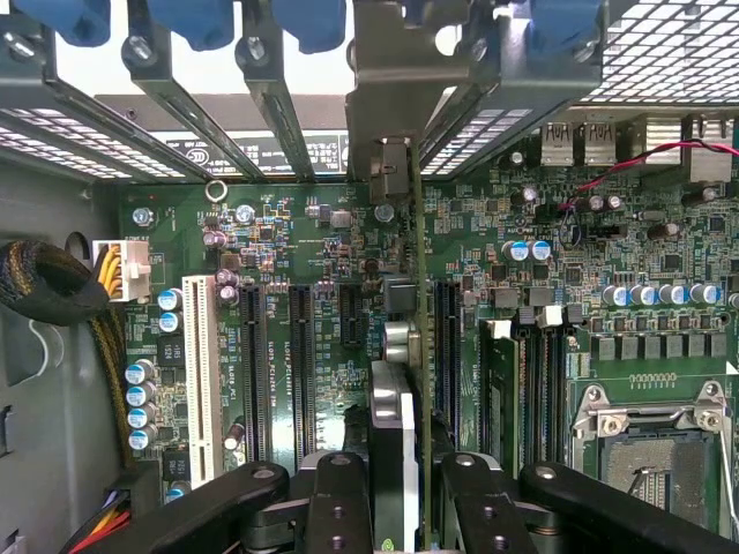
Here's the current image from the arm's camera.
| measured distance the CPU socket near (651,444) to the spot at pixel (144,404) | 22.2 centimeters |
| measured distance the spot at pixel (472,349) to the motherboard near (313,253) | 8.0 centimeters |
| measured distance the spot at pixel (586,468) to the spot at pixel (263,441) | 14.3 centimeters |
